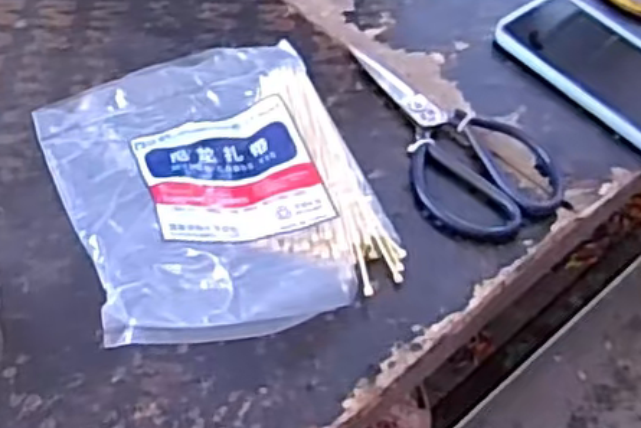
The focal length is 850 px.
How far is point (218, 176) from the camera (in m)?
0.542
